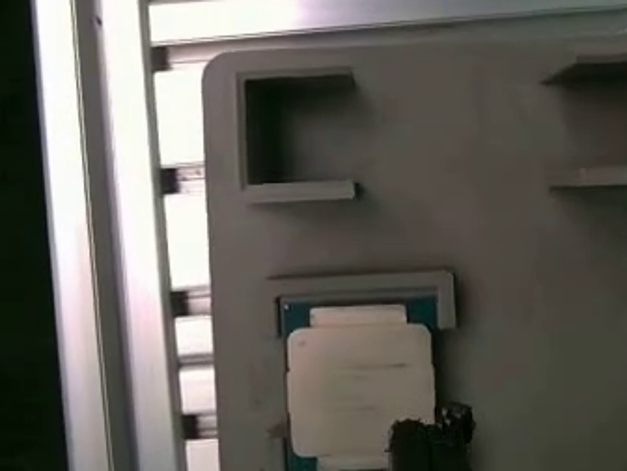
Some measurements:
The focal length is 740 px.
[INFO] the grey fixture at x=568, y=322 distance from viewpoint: 23.3cm
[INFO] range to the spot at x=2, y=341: 111.5cm
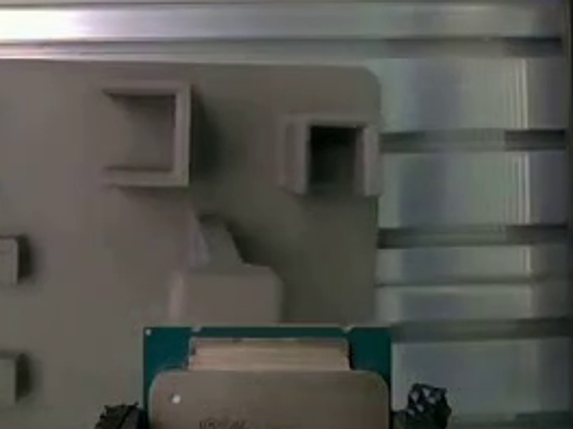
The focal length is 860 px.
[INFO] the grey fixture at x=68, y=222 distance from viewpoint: 34.4cm
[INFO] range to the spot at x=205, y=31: 34.9cm
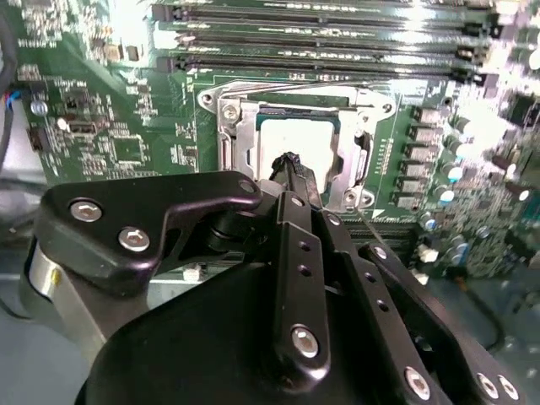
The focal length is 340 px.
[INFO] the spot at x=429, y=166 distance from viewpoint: 19.4cm
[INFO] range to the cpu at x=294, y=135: 17.5cm
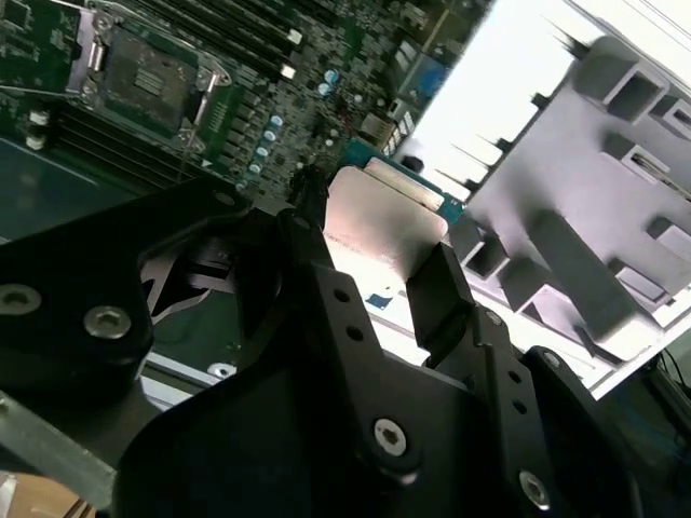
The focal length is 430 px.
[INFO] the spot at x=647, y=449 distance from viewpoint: 176.8cm
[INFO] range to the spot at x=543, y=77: 30.7cm
